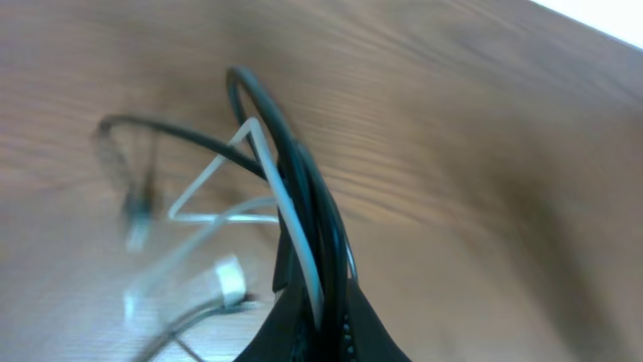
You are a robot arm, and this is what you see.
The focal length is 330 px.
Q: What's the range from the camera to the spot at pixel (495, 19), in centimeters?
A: 47.5 cm
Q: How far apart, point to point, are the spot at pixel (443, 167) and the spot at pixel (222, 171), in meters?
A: 0.258 m
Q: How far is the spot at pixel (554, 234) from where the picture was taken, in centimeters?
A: 45.9 cm
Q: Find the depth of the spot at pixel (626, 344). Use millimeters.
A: 487 mm
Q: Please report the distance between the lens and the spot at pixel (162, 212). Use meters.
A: 0.271 m
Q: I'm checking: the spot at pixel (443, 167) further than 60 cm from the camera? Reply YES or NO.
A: NO
